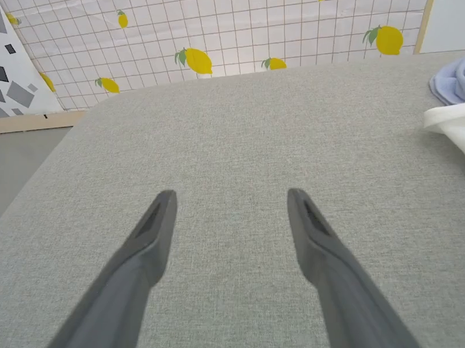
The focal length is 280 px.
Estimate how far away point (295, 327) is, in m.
0.170
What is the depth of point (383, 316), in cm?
5.9
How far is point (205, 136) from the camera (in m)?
0.316
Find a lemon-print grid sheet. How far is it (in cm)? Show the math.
Location: (120, 36)
Edge pixels: (24, 45), (414, 45)
Apparent span = 414 - 24 = 390 px
Actual span ≈ 124.0 cm
Depth = focal length × actual span / apparent span = 280 × 124.0 / 390 = 89.0 cm
